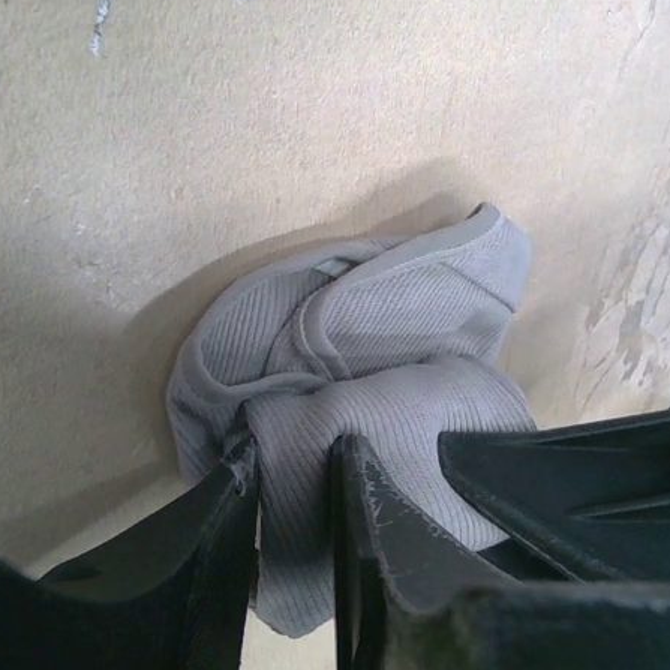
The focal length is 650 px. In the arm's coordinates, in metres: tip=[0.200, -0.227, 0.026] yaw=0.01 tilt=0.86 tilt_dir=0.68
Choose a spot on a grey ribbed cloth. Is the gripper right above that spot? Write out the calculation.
Grey ribbed cloth: pixel (343, 343)
Spot straight below the gripper: (308, 450)
Gap right in the picture ≈ 0.020 m
Gap up in the picture ≈ 0.019 m
Picture right, in the arm's axes = (cos(yaw), sin(yaw)) = (cos(0.01), sin(0.01)) = (1.000, 0.010)
Picture up, in the arm's axes = (-sin(yaw), cos(yaw)) = (-0.010, 1.000)
Move = gap right · picture right + gap up · picture up = 0.020 · (1.000, 0.010) + 0.019 · (-0.010, 1.000) = (0.020, 0.019) m
Goal = tip + move = (0.200, -0.227) + (0.020, 0.019) = (0.220, -0.208) m
Length of the move = √(0.020² + 0.019²) = 0.028 m
Lined up (within 0.02 m)? 0.028 ≥ 0.02, so no
